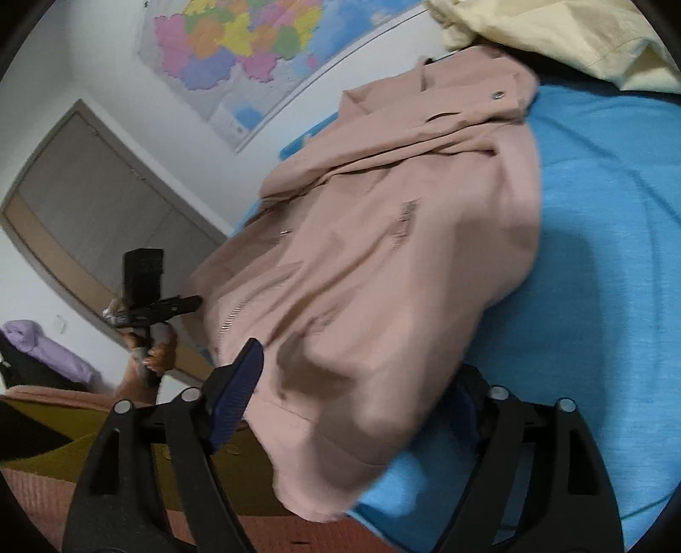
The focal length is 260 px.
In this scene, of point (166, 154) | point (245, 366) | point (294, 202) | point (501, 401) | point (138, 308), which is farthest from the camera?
point (166, 154)

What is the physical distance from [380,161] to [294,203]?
14.9 centimetres

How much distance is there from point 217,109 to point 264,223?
2.138ft

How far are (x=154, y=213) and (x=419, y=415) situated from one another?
1592mm

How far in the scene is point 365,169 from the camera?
25.6 cm

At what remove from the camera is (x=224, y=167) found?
0.97 metres

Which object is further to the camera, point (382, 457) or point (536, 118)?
point (536, 118)

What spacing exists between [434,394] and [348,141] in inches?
10.80

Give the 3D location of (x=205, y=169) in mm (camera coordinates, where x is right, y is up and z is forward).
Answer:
(-641, 527, 1031)

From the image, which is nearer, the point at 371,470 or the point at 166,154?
the point at 371,470

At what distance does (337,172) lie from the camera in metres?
0.28

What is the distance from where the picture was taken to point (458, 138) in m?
0.17

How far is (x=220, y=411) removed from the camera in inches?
2.76

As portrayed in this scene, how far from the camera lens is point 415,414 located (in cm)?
8.3

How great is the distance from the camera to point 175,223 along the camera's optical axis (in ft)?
4.13

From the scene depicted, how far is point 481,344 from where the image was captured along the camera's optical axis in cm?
10.6

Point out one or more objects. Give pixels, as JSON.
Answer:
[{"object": "map", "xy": [238, 46]}]

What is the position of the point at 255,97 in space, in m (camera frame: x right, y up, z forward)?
(-0.248, 0.529, 0.588)
